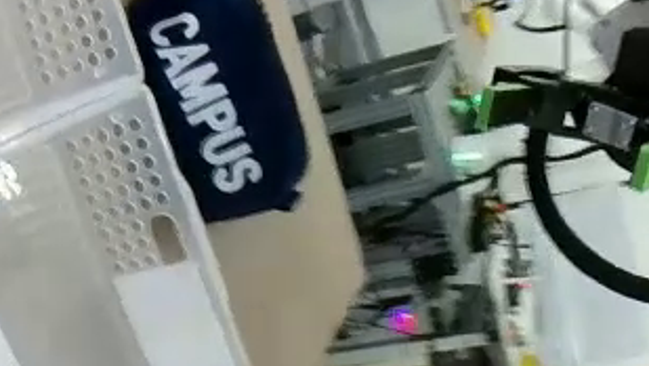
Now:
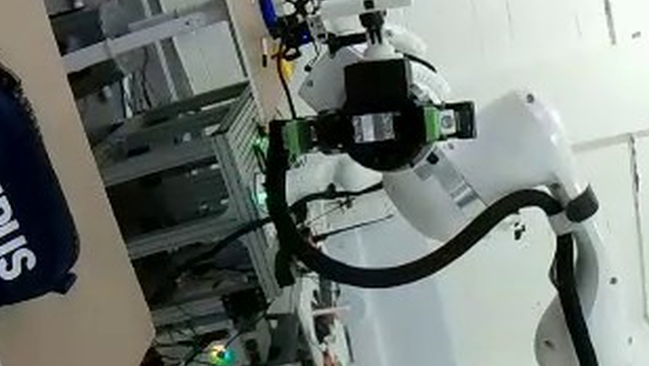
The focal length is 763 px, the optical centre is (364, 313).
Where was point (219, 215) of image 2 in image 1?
[412, 177]
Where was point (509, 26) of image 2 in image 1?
out of view
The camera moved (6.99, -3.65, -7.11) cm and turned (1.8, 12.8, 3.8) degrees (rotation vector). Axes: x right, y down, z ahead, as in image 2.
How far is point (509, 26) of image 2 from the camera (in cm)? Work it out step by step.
Same point in image 1: out of view, so can't triangulate
Depth by eye ≈ 381.6 cm
